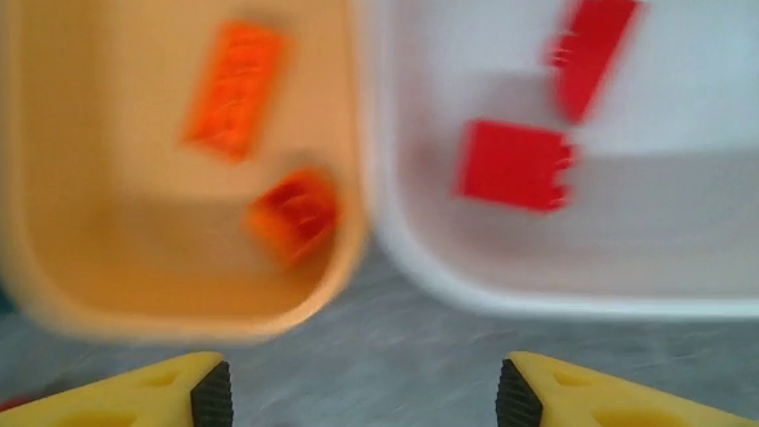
[request] If the robot finishes with the red lego @ (513, 164) and moves on to the small orange brick @ (225, 124), is its sideways motion in the image to the right or left?
a. left
b. right
[reply] a. left
[request] Should a gripper that must stay clear of the red lego @ (513, 164) avoid moving right from the small orange brick @ (225, 124), as seen by the camera?
a. no
b. yes
[reply] b. yes
